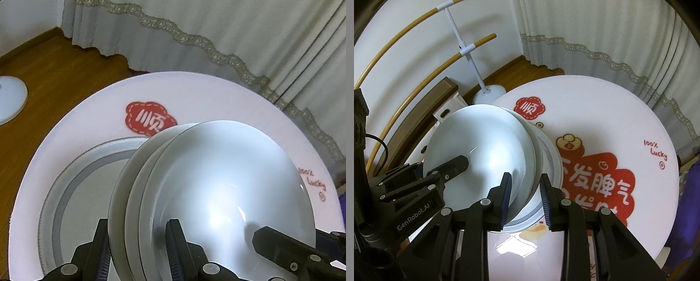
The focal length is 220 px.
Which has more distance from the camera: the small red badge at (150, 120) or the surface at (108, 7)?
The farther one is the surface at (108, 7).
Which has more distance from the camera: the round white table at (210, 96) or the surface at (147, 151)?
The farther one is the round white table at (210, 96).
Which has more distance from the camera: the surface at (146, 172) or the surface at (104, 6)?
The farther one is the surface at (104, 6).
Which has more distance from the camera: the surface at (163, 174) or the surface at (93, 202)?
The farther one is the surface at (93, 202).
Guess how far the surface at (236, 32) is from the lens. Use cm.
It's roughly 101.9 cm from the lens.
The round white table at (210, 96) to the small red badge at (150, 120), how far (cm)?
Estimated: 13.8 cm.
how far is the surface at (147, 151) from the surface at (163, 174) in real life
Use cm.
About 1.9 cm apart.
